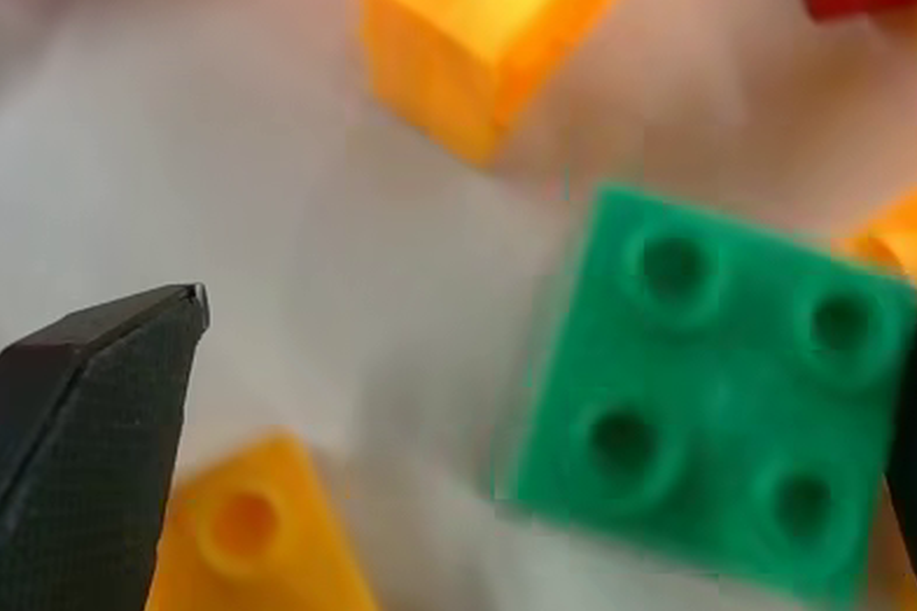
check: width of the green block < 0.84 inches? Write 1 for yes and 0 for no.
0
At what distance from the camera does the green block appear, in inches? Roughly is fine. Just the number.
3
